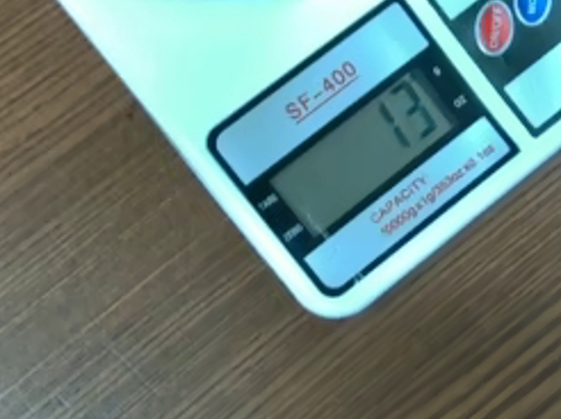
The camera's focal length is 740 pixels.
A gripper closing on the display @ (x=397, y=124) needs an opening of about 2 centimeters.
